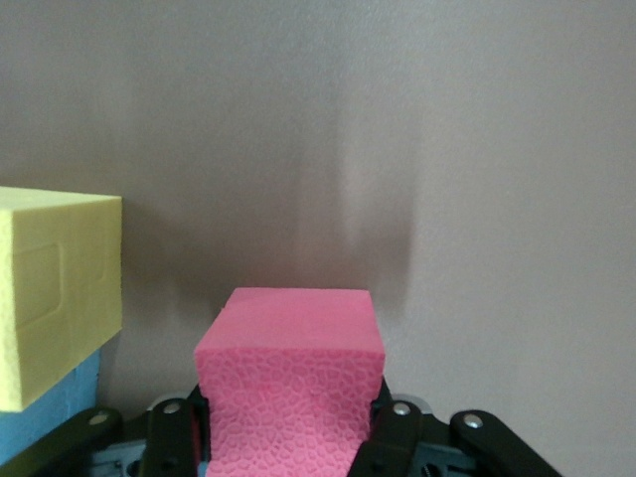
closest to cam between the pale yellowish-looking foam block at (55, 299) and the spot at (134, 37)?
That would be the pale yellowish-looking foam block at (55, 299).

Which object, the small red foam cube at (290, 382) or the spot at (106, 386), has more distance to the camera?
The spot at (106, 386) is more distant.

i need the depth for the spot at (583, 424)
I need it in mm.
That's 189mm.

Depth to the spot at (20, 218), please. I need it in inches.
It's 4.2in away.

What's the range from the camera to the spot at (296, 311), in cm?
Somewhere near 14.5cm.

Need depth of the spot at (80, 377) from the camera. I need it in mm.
It's 159mm away.

